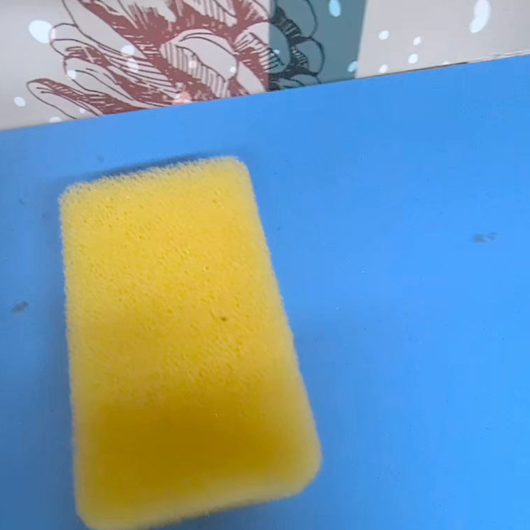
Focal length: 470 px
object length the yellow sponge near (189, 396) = 11.3 centimeters.
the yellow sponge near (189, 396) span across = 7.0 centimeters.
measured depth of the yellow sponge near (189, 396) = 14.2 centimeters.
